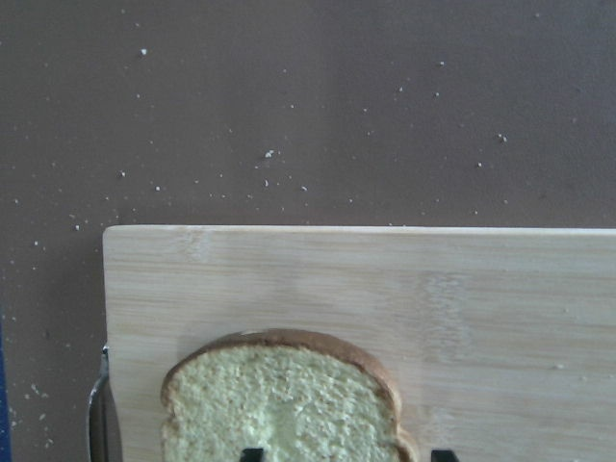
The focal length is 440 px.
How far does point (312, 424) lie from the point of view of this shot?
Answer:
18.1 cm.
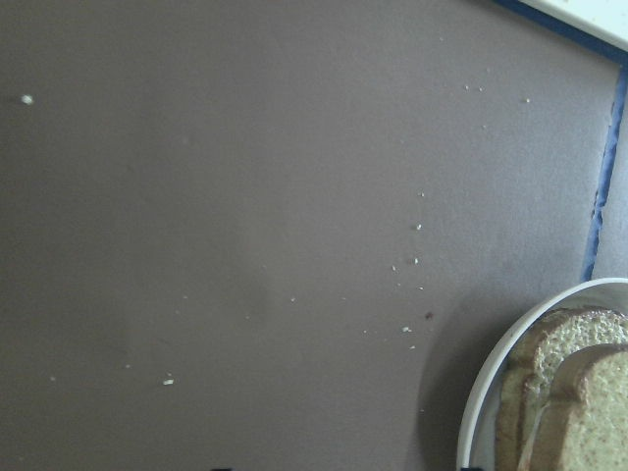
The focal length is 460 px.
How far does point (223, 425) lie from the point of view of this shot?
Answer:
22.3 cm.
